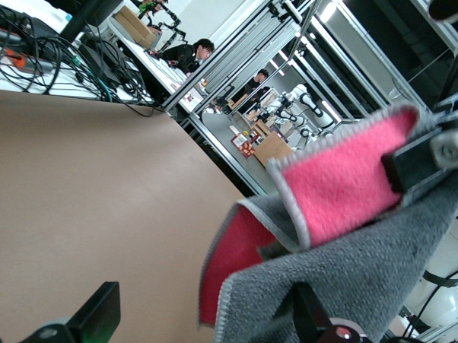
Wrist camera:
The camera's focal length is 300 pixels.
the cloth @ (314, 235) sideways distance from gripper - right: 5 cm
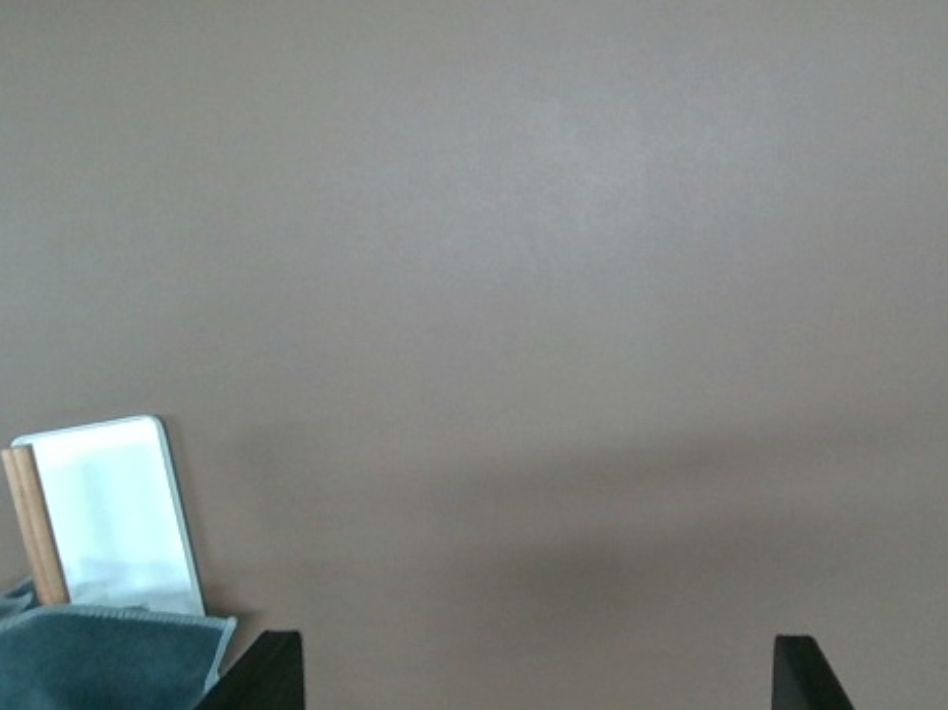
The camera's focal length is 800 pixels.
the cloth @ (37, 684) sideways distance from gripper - left: 31 cm
